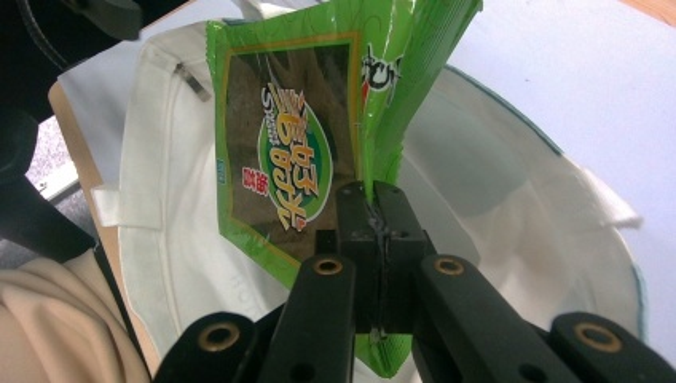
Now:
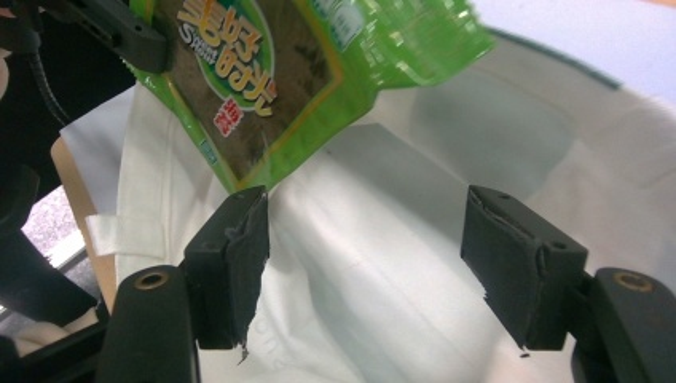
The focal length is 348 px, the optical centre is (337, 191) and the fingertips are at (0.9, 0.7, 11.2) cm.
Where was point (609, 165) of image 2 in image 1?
[548, 209]
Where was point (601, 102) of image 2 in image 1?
[548, 161]
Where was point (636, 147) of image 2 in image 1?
[568, 204]
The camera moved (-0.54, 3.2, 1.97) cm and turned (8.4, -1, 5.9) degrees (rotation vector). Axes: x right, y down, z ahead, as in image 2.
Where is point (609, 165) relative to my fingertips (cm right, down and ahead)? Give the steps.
Same point in image 1: (548, 209)
Lens distortion: small
Corrected for the turn = (548, 209) rotated by (-8.4, 1, -5.9) degrees = (563, 238)
Shift in y = 238 - 165 = 73 px
Pixels from centre = 238 - 191 = 47 px
Depth = (focal length * move down - pixels from centre * move ahead) / shift = (348 * 3.2 - 47 * 1.97) / 73 = (1113.6 - 92.59) / 73 = 1021.01 / 73 = 14.0 cm
Right of the camera ~ 11.1 cm
Down from the camera ~ -1.1 cm
From the fingertips = (right, down, depth) - fingertips = (11.1, -1.1, 14.0) - (0.9, 0.7, 11.2) = (10.2, -1.8, 2.8) cm
Between the fingers? no
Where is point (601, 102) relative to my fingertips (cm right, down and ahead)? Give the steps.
Same point in image 1: (548, 161)
Lens distortion: small
Corrected for the turn = (548, 161) rotated by (-8.4, 1, -5.9) degrees = (553, 190)
Shift in y = 190 - 102 = 88 px
Pixels from centre = 190 - 191 = -1 px
Depth = (focal length * move down - pixels from centre * move ahead) / shift = (348 * 3.2 - (-1) * 1.97) / 88 = (1113.6 - (-1.97)) / 88 = 1115.57 / 88 = 12.7 cm
Right of the camera = (x - centre x) * depth / focal length = (601 - 337) * 12.7 / 348 = 9.6 cm
Down from the camera = (y - centre y) * depth / focal length = (102 - 191) * 12.7 / 348 = -3.2 cm
From the fingertips = (right, down, depth) - fingertips = (9.6, -3.2, 12.7) - (0.9, 0.7, 11.2) = (8.7, -3.9, 1.5) cm
Between the fingers? no
